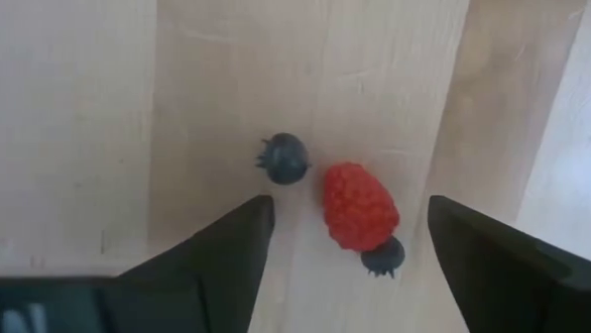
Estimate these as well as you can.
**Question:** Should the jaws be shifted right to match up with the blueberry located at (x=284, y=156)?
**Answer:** no

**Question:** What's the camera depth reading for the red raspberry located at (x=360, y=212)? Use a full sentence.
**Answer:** In this image, the depth of the red raspberry located at (x=360, y=212) is roughly 9.8 cm.

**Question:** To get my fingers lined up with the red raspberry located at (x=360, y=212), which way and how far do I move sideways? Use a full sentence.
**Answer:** I need to move sideways to line up with the red raspberry located at (x=360, y=212), and the move is 0.4 cm right.

